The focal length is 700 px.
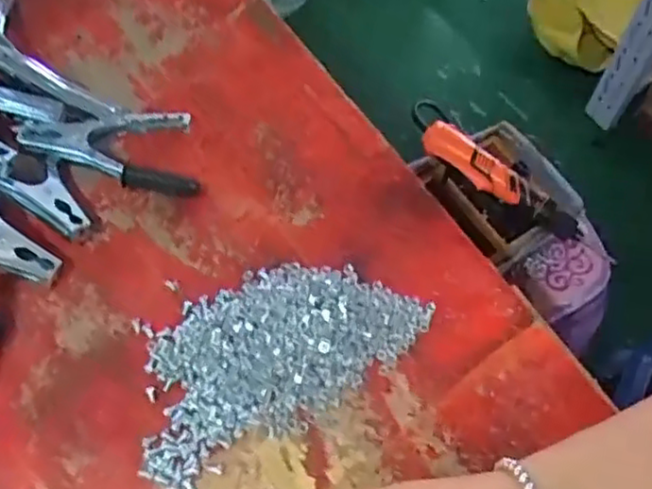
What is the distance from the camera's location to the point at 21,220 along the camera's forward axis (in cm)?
57.0

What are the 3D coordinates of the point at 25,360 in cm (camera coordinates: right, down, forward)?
(-22.4, 8.6, 53.5)

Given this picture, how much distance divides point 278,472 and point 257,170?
0.849ft

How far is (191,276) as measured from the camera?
56.9 centimetres

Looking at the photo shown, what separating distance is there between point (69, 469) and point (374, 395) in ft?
0.719

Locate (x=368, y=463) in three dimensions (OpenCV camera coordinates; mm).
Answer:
(31, 156, 501)

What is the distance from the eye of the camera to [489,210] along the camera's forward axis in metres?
0.918

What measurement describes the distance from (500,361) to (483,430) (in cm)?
5.6

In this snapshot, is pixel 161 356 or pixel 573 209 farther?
pixel 573 209

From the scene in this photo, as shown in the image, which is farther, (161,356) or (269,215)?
(269,215)

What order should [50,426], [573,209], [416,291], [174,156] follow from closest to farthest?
[50,426] → [416,291] → [174,156] → [573,209]

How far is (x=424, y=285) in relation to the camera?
1.855ft

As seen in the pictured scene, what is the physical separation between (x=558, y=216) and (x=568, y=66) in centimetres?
99.0

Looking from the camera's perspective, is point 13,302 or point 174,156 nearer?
point 13,302

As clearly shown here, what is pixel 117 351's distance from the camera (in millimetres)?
536

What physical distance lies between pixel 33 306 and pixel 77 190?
0.103 meters

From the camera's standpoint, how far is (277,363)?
519 millimetres

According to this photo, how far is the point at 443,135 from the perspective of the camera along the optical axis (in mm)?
918

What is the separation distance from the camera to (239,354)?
1.712 ft

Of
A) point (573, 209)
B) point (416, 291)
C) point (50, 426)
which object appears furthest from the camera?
point (573, 209)

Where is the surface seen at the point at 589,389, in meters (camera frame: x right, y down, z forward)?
(0.201, 0.111, 0.527)

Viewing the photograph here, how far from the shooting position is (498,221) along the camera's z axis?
2.984 feet

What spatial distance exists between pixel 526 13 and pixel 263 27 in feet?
4.375
